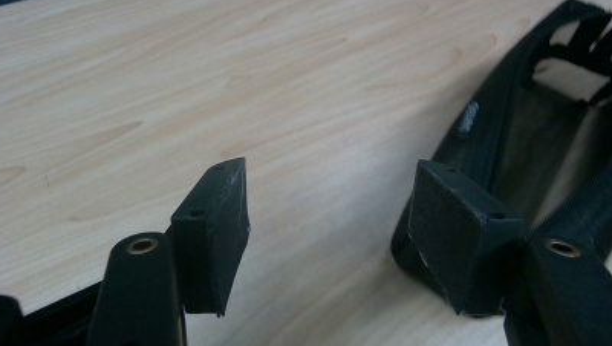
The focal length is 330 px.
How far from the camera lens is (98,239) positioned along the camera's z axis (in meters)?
0.17

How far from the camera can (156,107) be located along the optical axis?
22.6cm

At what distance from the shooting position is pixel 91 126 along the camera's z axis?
0.21 m

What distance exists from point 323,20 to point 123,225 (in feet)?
0.75

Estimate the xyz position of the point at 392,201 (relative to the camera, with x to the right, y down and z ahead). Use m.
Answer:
(0.050, 0.017, 0.195)

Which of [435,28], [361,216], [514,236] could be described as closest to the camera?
[514,236]

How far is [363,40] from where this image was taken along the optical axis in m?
0.28

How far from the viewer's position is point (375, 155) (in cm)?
21.3

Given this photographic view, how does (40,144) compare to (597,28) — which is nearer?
(40,144)

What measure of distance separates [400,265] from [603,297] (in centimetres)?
11.6

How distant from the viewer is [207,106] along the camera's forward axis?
0.752 feet

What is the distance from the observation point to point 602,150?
0.22 meters

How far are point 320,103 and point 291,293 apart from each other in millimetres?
132

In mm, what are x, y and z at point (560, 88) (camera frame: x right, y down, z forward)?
(195, -65, 256)

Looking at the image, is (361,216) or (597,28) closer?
(361,216)

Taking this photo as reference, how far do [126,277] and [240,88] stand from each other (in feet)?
0.65

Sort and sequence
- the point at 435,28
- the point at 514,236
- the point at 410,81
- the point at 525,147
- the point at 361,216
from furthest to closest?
the point at 435,28, the point at 410,81, the point at 525,147, the point at 361,216, the point at 514,236

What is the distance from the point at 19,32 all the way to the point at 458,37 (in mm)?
368

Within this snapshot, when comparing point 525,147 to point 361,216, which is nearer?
point 361,216

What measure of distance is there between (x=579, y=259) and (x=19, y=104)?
30.4 centimetres

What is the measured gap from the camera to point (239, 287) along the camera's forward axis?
6.44 inches

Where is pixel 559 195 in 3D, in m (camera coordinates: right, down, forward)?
(0.153, 0.013, 0.202)

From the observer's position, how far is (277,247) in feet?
0.58
